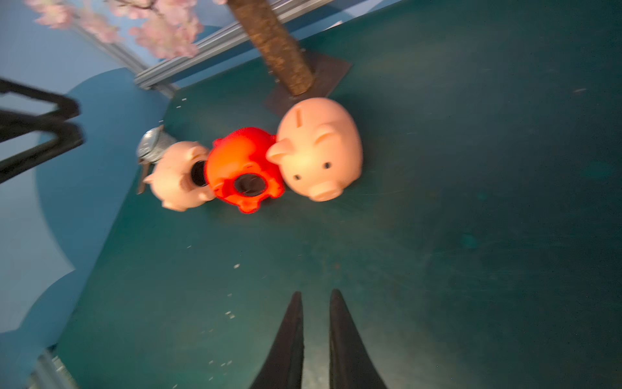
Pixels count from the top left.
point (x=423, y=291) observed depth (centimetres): 22
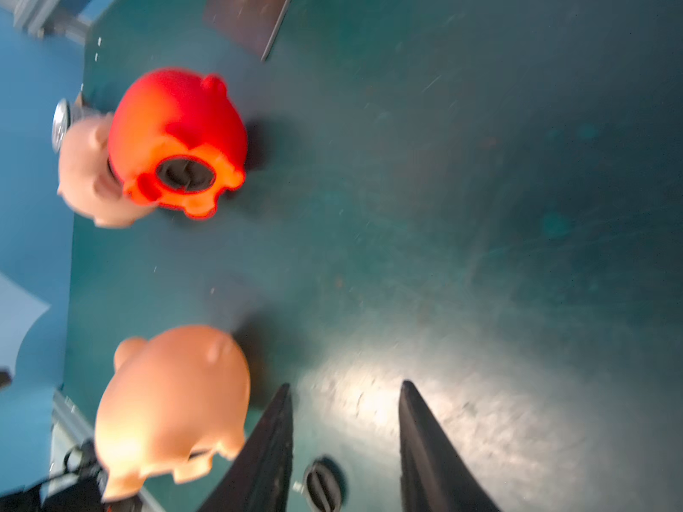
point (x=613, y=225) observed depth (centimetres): 14
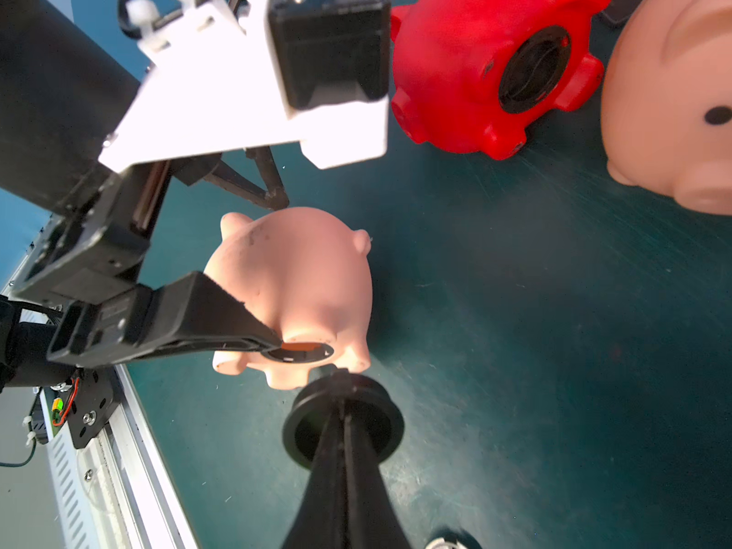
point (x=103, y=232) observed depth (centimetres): 9
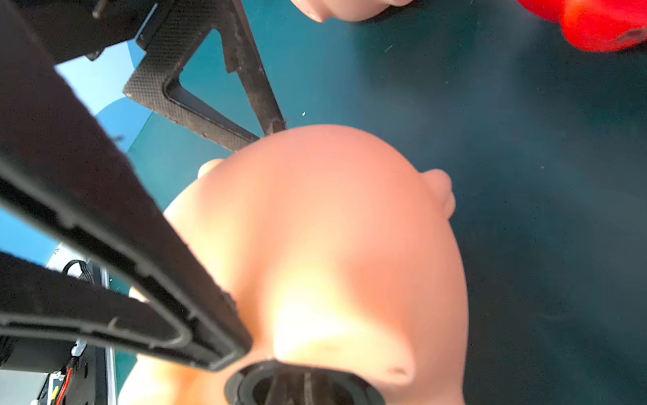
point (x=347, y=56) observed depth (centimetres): 25
